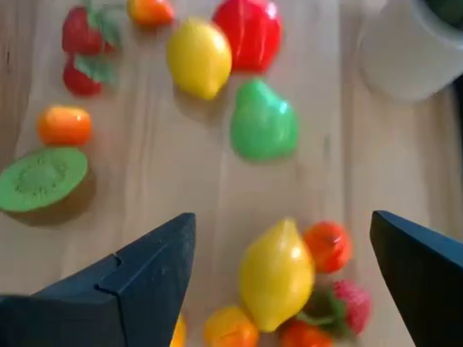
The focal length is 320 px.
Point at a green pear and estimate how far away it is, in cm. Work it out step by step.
Pixel: (264, 123)
Edges: (264, 81), (264, 161)
Size in pixels = 161 - 81 = 80 px
Actual size ≈ 5.9 cm
Depth = focal length × actual size / size in pixels = 320 × 5.9 / 80 = 23.6 cm
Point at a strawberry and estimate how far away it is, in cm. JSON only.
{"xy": [347, 306], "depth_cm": 18.4}
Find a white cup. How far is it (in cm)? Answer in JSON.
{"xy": [432, 38], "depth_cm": 19.2}
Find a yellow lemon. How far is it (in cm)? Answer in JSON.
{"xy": [274, 272], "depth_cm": 17.7}
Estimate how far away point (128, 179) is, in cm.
21.4
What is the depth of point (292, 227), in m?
0.196
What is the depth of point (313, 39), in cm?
26.2
